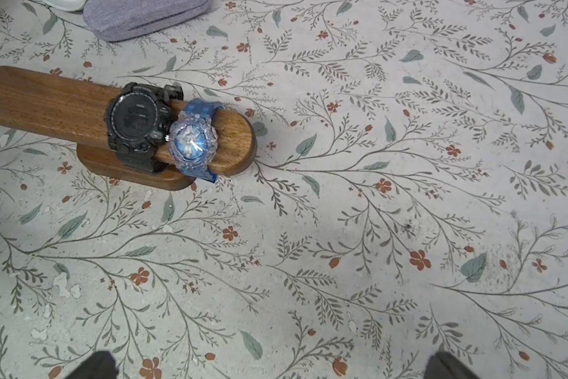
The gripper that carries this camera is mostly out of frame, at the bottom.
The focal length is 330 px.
Q: Distance the end effector must still advance to draw level with the black watch at [136, 120]? No need to be exact.
A: 0.19 m.
Q: Distance the end effector must still advance to draw level with the brown wooden stand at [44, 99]? No need to be exact.
A: 0.22 m.
Q: Distance the end effector must still advance to draw level with the blue watch at [193, 140]? No need to be exact.
A: 0.18 m.
Q: Which way should you move, and how far in each direction, so you point directly at the brown wooden stand? No need to be exact.
A: Left by 0.20 m / up by 0.02 m.
Q: sideways and vertical correction to aim the gripper at the black watch at [136, 120]? No need to be exact.
A: Left by 0.11 m / up by 0.01 m.
Q: Please say if the blue watch at [193, 140] is on the left or right of the tool.
A: Left.
